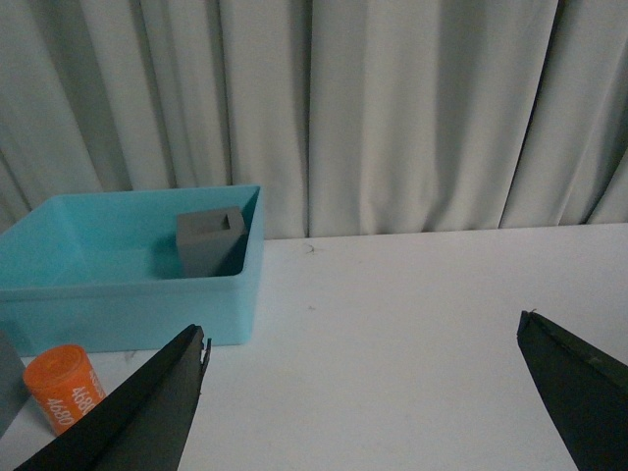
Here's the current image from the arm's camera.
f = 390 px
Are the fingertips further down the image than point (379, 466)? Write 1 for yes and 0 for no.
0.
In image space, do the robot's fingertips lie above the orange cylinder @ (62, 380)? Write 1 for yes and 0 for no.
1.
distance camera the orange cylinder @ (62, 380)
From where the picture was taken, the orange cylinder @ (62, 380) is about 31.8 centimeters away.
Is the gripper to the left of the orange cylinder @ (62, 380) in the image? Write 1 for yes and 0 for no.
0
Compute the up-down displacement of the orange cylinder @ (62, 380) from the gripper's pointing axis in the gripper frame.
In the eye-in-hand camera, the up/down gap between the gripper's aim and the orange cylinder @ (62, 380) is 18.9 centimeters down.
